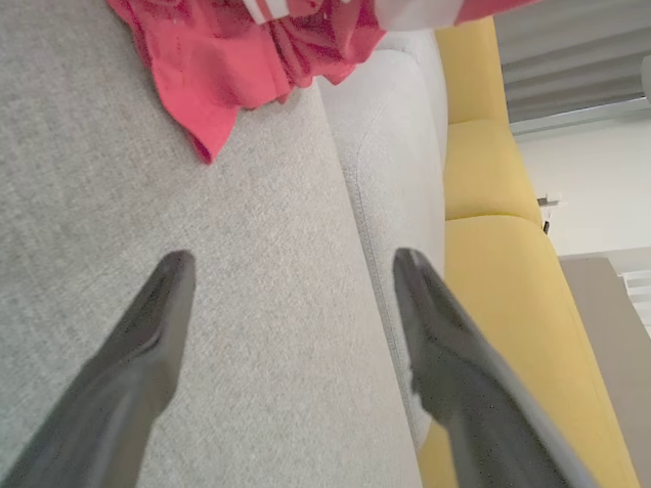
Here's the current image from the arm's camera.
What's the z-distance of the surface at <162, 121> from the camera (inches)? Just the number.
6.8
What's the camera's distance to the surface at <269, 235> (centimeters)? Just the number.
24.4
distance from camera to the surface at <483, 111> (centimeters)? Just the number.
278.8
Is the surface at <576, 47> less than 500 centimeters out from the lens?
yes
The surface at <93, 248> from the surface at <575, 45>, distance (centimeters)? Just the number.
386.4
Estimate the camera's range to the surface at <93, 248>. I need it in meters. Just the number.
0.140
